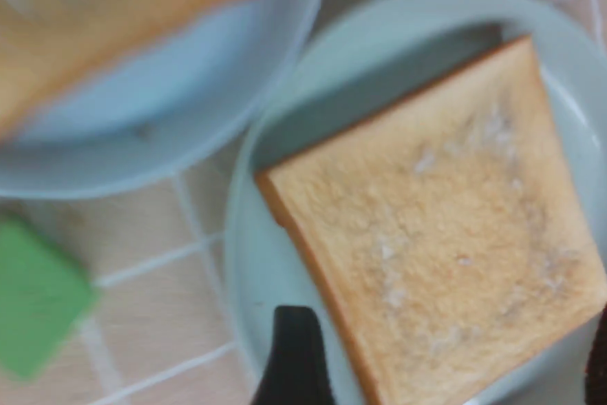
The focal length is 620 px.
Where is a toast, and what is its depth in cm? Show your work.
Pixel: (425, 204)
Edges: (327, 306), (573, 184)
Span in pixels = sqrt((573 - 327)**2 + (306 - 184)**2) = 275 px
True span ~ 11.0 cm
Depth = focal length * true span / span in pixels = 620 * 11.0 / 275 = 24.8 cm
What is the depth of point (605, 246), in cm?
27.0
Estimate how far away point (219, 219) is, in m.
0.226
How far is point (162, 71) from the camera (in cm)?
21.2
